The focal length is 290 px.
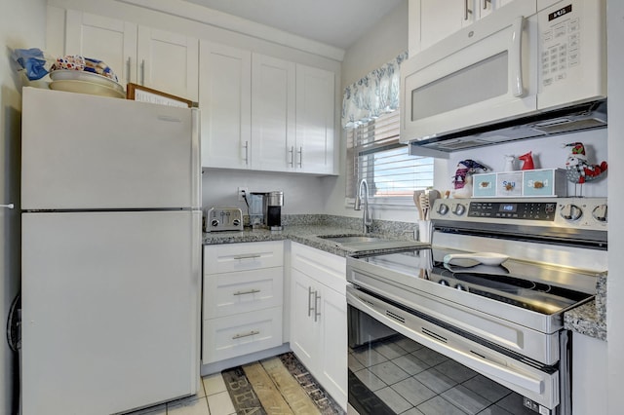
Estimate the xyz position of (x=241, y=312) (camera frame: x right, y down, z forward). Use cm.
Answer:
(-46, 68, 188)

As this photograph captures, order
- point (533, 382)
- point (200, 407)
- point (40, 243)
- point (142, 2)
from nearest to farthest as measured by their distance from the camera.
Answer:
point (533, 382) < point (40, 243) < point (200, 407) < point (142, 2)

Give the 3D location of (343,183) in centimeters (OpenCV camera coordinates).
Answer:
(29, -22, 260)

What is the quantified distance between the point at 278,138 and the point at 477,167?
4.84ft

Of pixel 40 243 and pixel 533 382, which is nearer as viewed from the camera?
pixel 533 382

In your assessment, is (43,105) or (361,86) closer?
(43,105)

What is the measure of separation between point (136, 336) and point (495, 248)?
5.77ft

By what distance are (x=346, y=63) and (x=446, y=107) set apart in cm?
163

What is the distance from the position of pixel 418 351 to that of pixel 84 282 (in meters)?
1.49

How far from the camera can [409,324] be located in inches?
38.9

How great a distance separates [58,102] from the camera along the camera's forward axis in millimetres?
1312

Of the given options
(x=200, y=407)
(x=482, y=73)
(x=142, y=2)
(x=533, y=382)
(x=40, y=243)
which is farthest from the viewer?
(x=142, y=2)

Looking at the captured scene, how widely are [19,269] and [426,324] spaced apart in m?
1.89

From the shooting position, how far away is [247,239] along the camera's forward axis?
1880 millimetres

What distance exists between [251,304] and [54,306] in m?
0.99

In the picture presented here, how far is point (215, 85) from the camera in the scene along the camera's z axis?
2115 mm

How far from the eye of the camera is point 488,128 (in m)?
1.19

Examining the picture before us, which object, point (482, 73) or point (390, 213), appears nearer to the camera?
point (482, 73)

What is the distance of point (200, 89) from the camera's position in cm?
207

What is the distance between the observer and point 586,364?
63cm

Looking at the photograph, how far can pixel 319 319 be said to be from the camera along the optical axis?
166 cm

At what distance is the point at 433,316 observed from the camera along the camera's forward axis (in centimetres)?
91

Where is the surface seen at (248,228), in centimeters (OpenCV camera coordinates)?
(-54, 18, 242)
